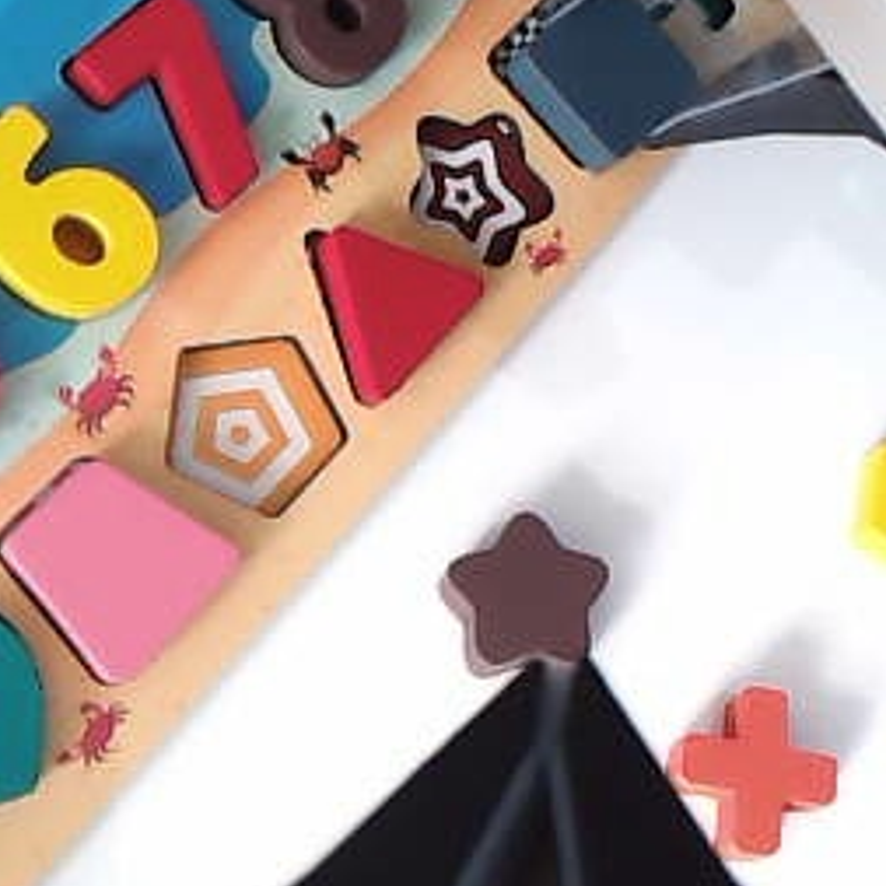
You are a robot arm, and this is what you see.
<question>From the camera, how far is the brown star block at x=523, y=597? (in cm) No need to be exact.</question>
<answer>33</answer>
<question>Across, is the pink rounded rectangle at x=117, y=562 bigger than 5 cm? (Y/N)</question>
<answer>N</answer>
